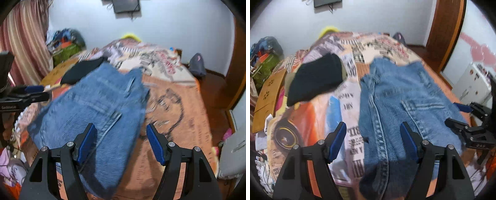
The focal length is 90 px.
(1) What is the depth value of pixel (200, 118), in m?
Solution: 0.223
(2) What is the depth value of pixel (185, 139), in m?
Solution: 0.190
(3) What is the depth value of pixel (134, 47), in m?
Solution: 0.649
